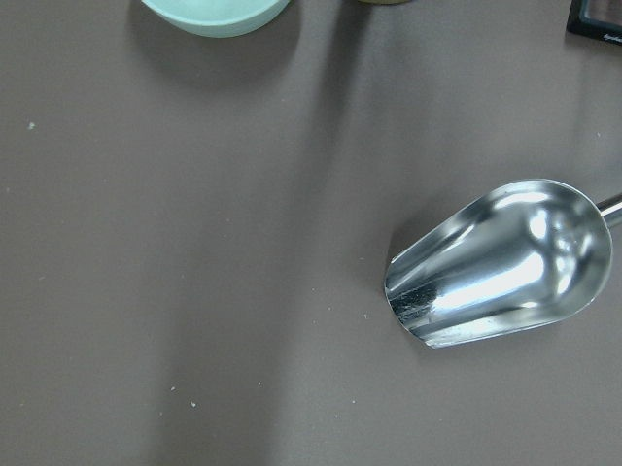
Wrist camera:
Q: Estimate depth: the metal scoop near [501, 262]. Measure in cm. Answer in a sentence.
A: The metal scoop near [501, 262] lies at roughly 31.1 centimetres from the camera.
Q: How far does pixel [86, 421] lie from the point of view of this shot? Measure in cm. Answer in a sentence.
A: The estimated depth of pixel [86, 421] from the camera is 33.1 centimetres.
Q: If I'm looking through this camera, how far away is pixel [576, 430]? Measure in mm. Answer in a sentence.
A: Looking through the camera, pixel [576, 430] is about 329 millimetres away.
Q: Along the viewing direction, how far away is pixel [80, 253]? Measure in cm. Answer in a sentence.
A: Pixel [80, 253] lies at roughly 33.8 centimetres from the camera.
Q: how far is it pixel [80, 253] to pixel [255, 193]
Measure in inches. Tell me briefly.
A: Straight-line distance, pixel [80, 253] to pixel [255, 193]: 5.5 inches.
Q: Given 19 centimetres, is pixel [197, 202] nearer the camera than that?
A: no
